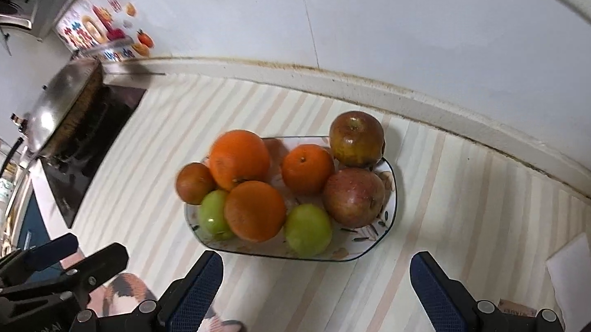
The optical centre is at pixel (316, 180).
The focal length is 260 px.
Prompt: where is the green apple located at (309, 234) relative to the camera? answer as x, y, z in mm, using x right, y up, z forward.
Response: (-5, -49, 243)

